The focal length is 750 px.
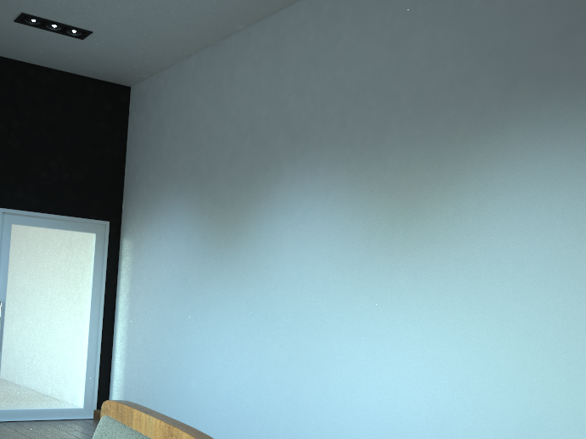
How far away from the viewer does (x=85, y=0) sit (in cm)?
620

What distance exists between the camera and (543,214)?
13.2ft

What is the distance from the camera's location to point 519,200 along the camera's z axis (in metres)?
4.14

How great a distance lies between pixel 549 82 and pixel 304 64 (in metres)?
2.25

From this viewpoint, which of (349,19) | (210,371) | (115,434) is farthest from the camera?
(210,371)

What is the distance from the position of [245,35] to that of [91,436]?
12.9 ft

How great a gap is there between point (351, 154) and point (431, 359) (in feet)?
5.21

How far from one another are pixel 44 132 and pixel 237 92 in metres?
2.48

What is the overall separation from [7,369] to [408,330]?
4.68 metres

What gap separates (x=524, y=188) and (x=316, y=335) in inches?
75.6

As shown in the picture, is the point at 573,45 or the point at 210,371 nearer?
the point at 573,45

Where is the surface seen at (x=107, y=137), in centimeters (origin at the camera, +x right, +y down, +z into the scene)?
(-205, -90, 831)

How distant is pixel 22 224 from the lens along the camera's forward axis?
767 cm

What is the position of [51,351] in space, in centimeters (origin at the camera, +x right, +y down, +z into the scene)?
(-255, 140, 777)

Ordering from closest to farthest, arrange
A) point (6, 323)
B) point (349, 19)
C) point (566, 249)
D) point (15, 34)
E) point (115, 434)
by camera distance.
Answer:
point (115, 434) < point (566, 249) < point (349, 19) < point (15, 34) < point (6, 323)

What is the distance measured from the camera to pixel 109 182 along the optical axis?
27.2ft

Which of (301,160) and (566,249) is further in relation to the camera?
(301,160)

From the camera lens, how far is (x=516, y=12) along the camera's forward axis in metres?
4.32

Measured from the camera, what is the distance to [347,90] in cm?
543

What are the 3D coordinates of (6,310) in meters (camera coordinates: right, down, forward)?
(-2.93, 0.93, 7.53)

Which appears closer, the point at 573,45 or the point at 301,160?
the point at 573,45

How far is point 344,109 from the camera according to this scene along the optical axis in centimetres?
543

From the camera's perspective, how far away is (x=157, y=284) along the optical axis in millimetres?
7463
